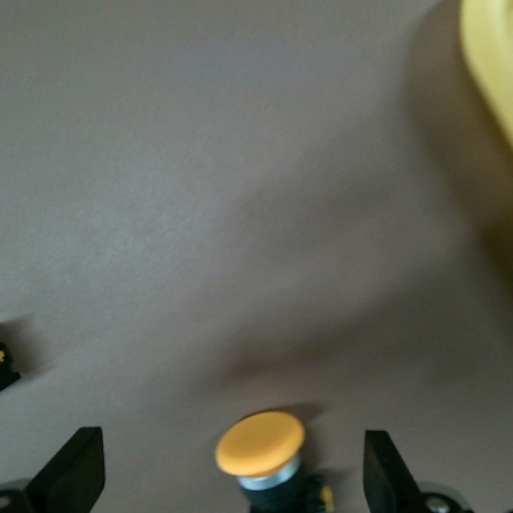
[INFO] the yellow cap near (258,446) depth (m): 0.191
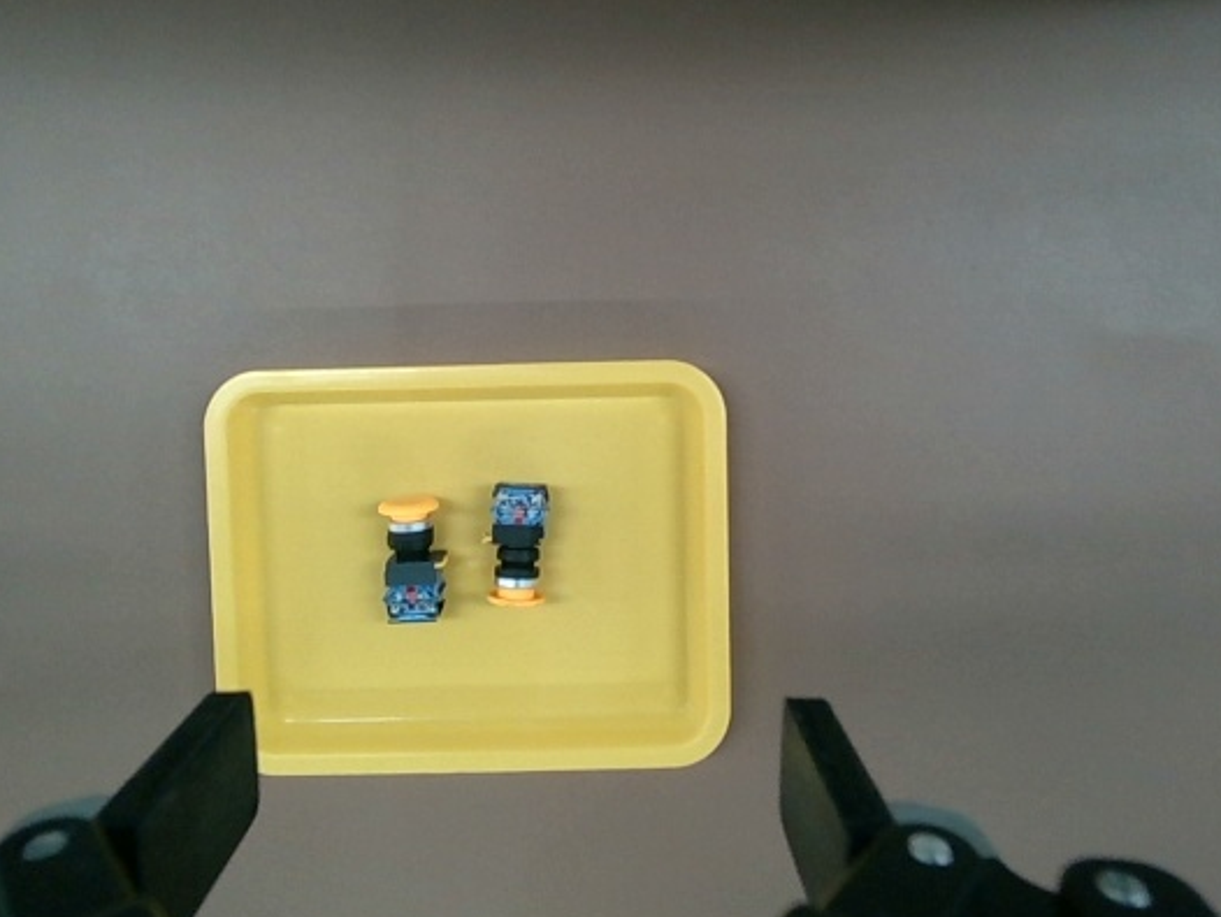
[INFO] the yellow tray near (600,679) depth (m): 0.609
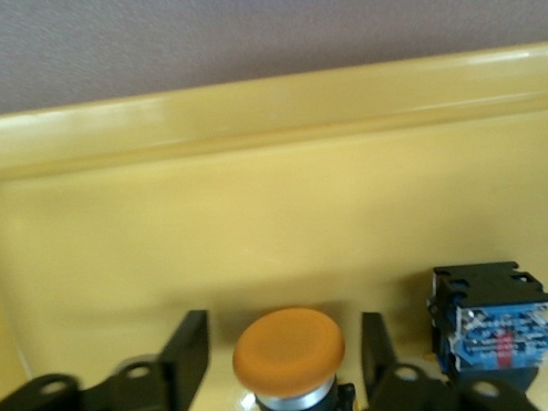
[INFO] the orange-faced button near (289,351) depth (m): 0.143
